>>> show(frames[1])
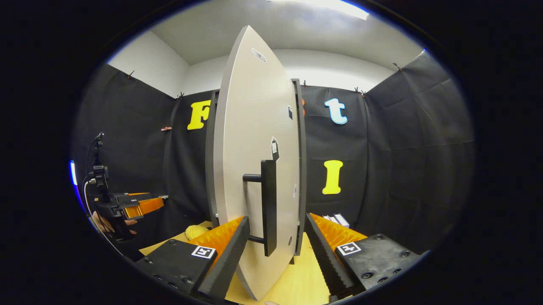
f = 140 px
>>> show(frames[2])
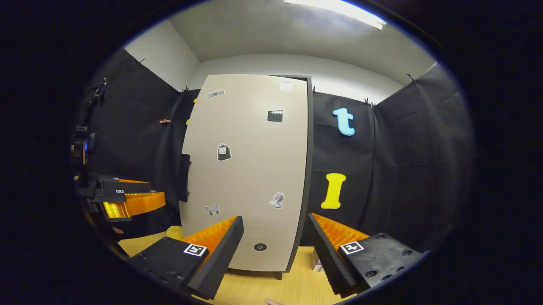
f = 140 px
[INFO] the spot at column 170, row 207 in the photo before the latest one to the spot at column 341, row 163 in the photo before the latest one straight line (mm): 1665
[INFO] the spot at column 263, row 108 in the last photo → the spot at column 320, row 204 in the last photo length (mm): 852
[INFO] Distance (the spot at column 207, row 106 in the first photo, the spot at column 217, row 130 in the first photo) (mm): 1290
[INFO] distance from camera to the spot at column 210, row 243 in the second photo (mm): 82
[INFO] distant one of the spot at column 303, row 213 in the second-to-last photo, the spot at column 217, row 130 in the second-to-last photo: spot at column 303, row 213 in the second-to-last photo
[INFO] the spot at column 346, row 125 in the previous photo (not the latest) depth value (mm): 1040
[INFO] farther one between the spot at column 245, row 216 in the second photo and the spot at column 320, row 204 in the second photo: spot at column 320, row 204 in the second photo
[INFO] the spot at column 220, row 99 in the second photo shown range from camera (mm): 402
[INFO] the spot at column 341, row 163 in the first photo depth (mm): 1006
